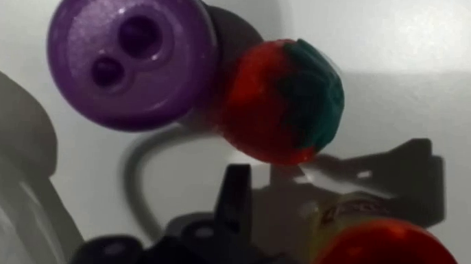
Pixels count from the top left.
width (the strawberry toy) (m): 0.04
depth reading for the purple container (m): 0.13
lens-to-strawberry toy distance (m): 0.15
